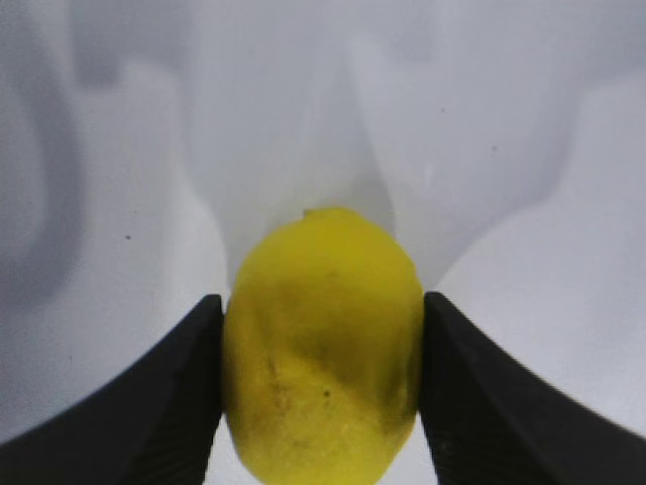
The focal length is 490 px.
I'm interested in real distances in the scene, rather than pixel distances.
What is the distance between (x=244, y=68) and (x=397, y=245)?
58mm

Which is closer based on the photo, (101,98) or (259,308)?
(259,308)

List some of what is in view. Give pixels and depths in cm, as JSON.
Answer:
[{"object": "lemon", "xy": [320, 344], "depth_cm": 9.9}]

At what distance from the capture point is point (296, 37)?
12.2cm

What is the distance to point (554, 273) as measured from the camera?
13.8 cm

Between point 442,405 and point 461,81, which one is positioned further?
point 461,81

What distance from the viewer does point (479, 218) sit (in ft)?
0.437

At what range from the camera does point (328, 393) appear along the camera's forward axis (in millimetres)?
100

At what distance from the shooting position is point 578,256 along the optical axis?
136mm

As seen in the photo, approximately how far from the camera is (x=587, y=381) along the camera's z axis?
147 millimetres

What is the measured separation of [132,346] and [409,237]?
8.6cm

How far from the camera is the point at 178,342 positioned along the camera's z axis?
93 millimetres

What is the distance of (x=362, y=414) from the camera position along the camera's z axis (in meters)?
0.101

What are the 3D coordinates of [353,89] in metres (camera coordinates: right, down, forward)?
(0.007, -0.034, 0.125)

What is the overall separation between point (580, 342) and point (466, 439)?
3.02 inches

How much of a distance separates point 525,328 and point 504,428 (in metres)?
0.081

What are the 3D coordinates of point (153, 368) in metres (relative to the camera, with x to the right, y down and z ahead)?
(-0.029, 0.024, 0.084)
